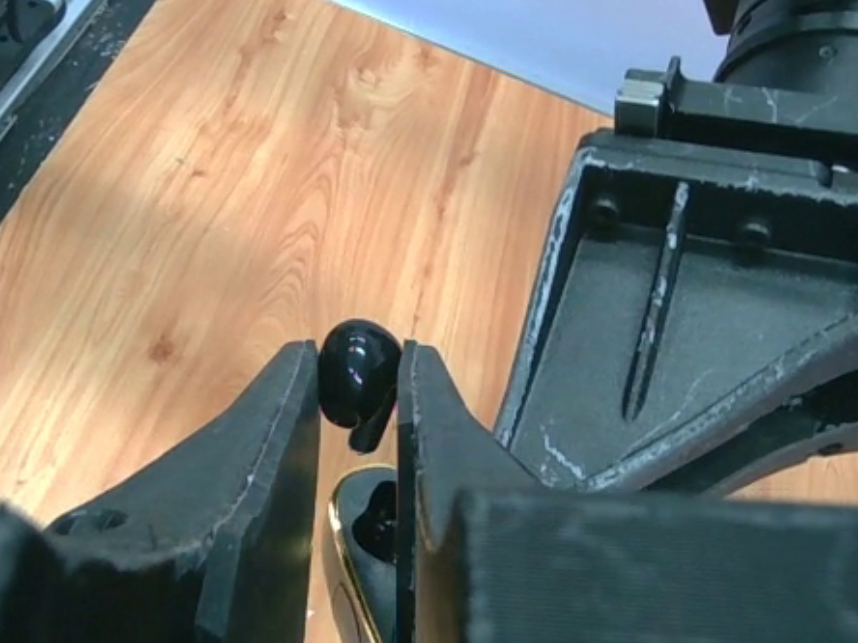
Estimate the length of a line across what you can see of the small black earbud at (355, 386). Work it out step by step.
Real span ≈ 2.0 cm
Edges: (349, 437), (364, 320)
Span in pixels = √((364 − 349)² + (437 − 320)²) = 118 px
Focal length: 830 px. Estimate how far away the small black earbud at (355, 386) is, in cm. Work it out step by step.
Distance = focal length × real span ÷ span in pixels = 830 × 2.0 ÷ 118 = 14.1 cm
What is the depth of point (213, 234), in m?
0.520
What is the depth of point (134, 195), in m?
0.518
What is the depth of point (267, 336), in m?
0.491
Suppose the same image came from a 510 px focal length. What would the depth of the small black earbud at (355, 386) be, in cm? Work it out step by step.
Distance = focal length × real span ÷ span in pixels = 510 × 2.0 ÷ 118 = 8.6 cm
